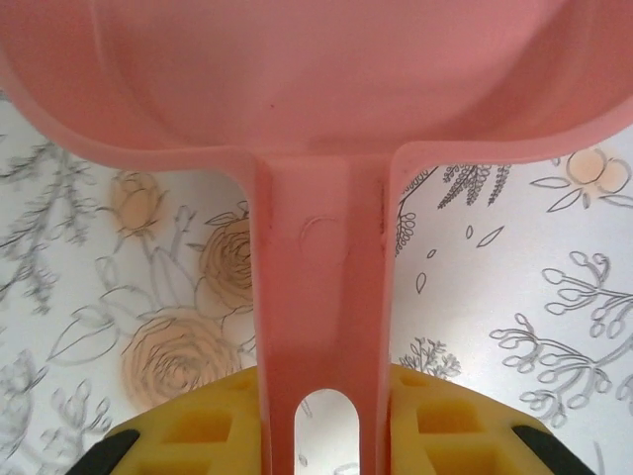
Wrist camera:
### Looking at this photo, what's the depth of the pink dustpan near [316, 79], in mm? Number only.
108

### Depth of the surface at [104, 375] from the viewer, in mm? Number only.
124

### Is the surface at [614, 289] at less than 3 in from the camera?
nope

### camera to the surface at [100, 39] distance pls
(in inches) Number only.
4.2

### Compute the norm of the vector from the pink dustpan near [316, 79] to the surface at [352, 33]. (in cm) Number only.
1.6

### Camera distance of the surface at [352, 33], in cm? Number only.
10.6

